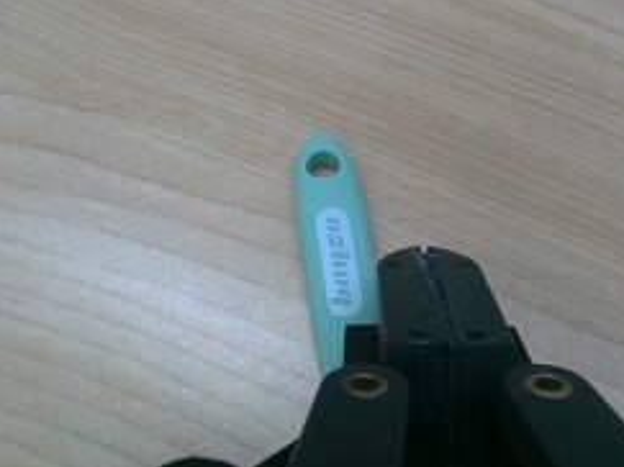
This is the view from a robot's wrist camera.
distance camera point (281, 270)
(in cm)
12.2 centimeters.
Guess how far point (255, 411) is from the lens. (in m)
It's about 0.109 meters away.
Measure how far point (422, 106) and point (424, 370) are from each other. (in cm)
It's about 8.3 centimeters.
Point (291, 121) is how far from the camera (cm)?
Roughly 14.0 centimeters.
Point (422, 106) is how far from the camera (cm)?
Its depth is about 13.9 centimeters.
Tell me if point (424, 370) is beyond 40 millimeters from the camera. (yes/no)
Yes
